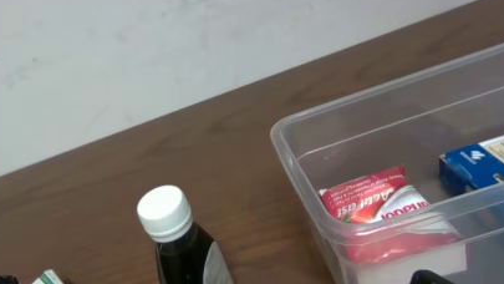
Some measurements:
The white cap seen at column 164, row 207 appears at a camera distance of 23.8 centimetres.
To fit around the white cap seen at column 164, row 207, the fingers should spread 2.9 centimetres.
